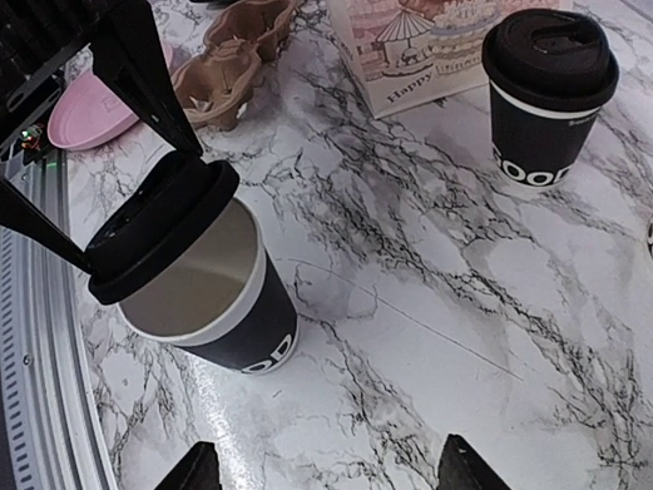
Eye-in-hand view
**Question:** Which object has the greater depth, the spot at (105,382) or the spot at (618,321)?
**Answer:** The spot at (105,382), I'd say.

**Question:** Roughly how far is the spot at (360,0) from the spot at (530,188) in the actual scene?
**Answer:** approx 189 millimetres

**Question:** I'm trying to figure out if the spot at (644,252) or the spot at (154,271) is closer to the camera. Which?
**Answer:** The spot at (154,271) is the nearer one.

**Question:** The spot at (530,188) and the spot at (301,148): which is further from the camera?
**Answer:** The more distant is the spot at (301,148).

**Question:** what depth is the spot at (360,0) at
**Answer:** I'd estimate 272 millimetres.

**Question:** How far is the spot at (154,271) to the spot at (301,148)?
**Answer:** Just about 249 millimetres.

